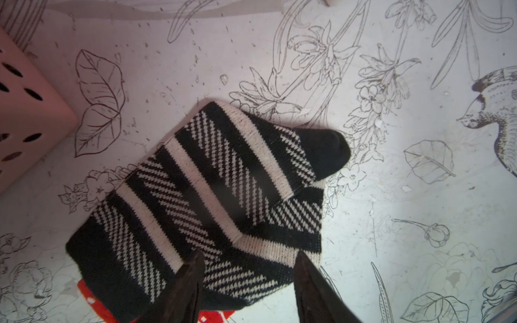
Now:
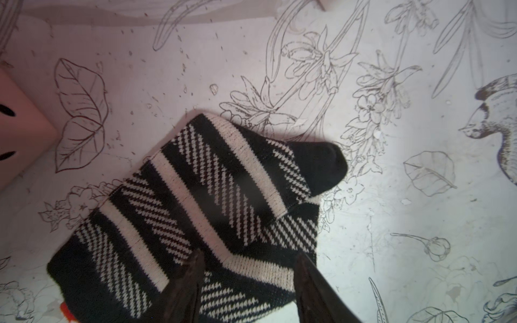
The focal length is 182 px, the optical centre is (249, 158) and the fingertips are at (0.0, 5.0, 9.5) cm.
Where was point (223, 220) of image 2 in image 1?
[233, 201]
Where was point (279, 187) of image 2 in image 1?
[285, 171]
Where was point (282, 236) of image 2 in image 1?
[288, 218]
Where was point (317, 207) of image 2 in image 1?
[321, 191]
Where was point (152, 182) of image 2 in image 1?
[166, 165]
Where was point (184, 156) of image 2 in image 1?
[197, 141]
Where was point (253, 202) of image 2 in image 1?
[261, 184]
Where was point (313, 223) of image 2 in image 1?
[318, 206]
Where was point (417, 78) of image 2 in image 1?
[416, 70]
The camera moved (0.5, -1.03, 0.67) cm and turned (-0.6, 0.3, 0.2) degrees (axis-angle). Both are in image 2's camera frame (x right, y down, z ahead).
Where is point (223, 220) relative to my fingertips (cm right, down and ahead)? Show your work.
Match in image 1: (233, 201)
Lens distortion: small
With the camera's turn undone = (233, 201) rotated by (0.6, -0.3, -0.2) degrees = (232, 199)
Parallax in y = 199 - 220 = -21 px
Pixels from centre = 199 - 158 = 41 px
Depth = (focal length * move down - pixels from centre * move ahead) / parallax = (182 * (-1.03) - 41 * 0.67) / (-21) = (-187.46 - 27.47) / (-21) = -214.93 / (-21) = 10.2 cm
Right of the camera ~ -1.5 cm
Down from the camera ~ 3.3 cm
Offset = (right, down, depth) - fingertips = (-1.5, 3.3, 10.2) - (0.0, 5.0, 9.5) = (-1.5, -1.7, 0.7) cm
Between the fingers? maybe
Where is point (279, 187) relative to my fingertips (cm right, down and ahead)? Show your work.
Match in image 1: (285, 171)
Lens distortion: small
With the camera's turn undone = (285, 171) rotated by (0.6, -0.3, -0.2) degrees = (284, 169)
Parallax in y = 169 - 187 = -18 px
Pixels from centre = 169 - 158 = 11 px
Depth = (focal length * move down - pixels from centre * move ahead) / parallax = (182 * (-1.03) - 11 * 0.67) / (-18) = (-187.46 - 7.37) / (-18) = -194.83 / (-18) = 10.8 cm
Right of the camera = (x - centre x) * depth / focal length = (279 - 249) * 10.8 / 182 = 1.8 cm
Down from the camera = (y - centre y) * depth / focal length = (187 - 158) * 10.8 / 182 = 1.7 cm
Offset = (right, down, depth) - fingertips = (1.8, 1.7, 10.8) - (0.0, 5.0, 9.5) = (1.8, -3.3, 1.3) cm
Between the fingers? no
